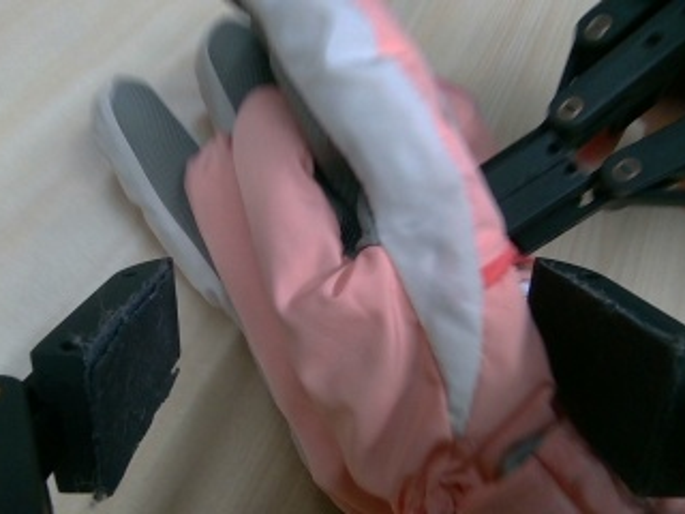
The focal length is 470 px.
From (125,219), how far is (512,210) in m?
0.114

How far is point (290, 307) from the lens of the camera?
3.47 inches

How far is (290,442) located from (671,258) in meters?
0.186

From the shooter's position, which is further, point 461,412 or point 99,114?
point 99,114

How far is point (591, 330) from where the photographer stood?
80mm

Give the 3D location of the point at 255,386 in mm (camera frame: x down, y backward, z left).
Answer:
(39, -138, 26)

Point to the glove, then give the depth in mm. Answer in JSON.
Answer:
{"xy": [328, 322], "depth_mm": 86}

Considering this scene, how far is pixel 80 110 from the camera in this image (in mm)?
152

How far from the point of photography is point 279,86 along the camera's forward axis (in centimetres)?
10.3

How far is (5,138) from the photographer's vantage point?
5.55 inches

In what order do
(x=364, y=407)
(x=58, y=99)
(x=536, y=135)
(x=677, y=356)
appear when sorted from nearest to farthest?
(x=677, y=356) → (x=364, y=407) → (x=536, y=135) → (x=58, y=99)

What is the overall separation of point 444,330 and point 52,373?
63 millimetres

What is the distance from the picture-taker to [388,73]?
0.086 meters

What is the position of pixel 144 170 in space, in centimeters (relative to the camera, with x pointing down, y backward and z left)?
(-2.6, -13.3, 5.9)

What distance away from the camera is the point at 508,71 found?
0.747 ft

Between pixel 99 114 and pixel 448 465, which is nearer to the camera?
pixel 448 465

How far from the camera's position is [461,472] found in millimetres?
84

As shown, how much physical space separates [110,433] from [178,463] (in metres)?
0.064
